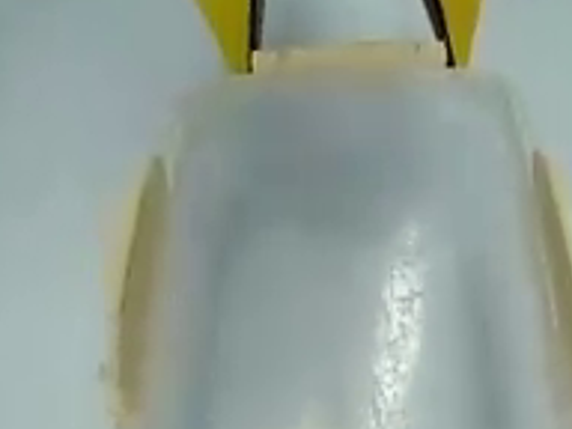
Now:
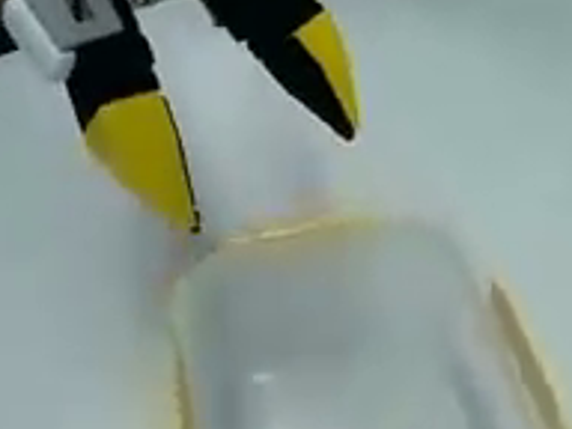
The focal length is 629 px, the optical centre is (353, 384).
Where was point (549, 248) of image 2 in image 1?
out of view
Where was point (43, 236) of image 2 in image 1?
[128, 38]
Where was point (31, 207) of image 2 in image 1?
[128, 7]
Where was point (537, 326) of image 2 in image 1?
out of view
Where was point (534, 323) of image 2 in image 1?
out of view
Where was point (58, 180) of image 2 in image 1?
out of view
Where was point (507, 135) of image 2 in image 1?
out of view
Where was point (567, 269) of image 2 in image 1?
out of view
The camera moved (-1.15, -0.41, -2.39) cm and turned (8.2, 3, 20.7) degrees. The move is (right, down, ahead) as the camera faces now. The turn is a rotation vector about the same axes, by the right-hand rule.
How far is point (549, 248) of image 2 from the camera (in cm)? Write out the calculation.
Match in image 1: out of view, so can't triangulate
Estimated depth ≈ 31.5 cm
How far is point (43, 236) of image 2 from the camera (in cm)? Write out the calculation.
Match in image 1: (128, 38)
Lens distortion: too large to triangulate
Estimated depth ≈ 34.8 cm
